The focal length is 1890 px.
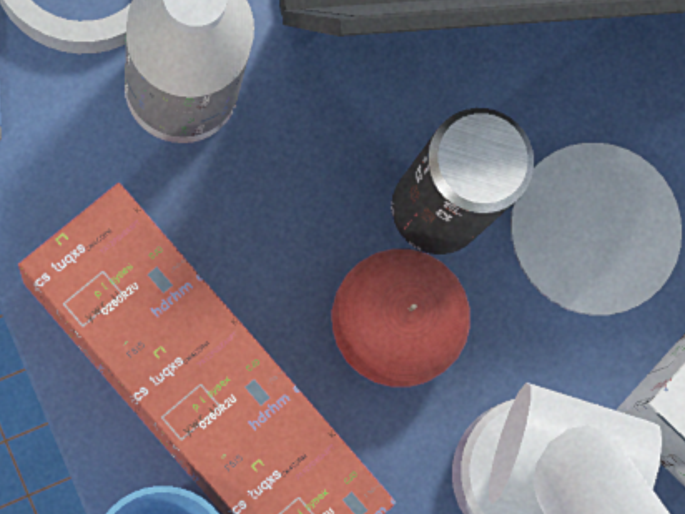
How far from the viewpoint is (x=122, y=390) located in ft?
3.22

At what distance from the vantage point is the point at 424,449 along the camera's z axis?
1.04 m

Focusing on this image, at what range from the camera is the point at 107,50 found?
41.36 inches

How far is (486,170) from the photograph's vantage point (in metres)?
0.93

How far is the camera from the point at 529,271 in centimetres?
105.5

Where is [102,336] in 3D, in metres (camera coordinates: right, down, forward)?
(-0.121, 0.040, 0.956)

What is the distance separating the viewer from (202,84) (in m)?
0.93

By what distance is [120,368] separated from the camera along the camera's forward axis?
0.95 meters

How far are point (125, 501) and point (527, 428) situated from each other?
203 mm

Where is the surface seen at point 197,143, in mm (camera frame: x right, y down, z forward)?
(-80, -62, 1048)

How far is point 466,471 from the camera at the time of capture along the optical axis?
39.48 inches

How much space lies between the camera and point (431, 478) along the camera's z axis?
3.391 ft

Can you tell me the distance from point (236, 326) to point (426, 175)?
12.5cm

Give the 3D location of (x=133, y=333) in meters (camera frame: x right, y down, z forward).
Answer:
(-0.105, 0.039, 0.958)
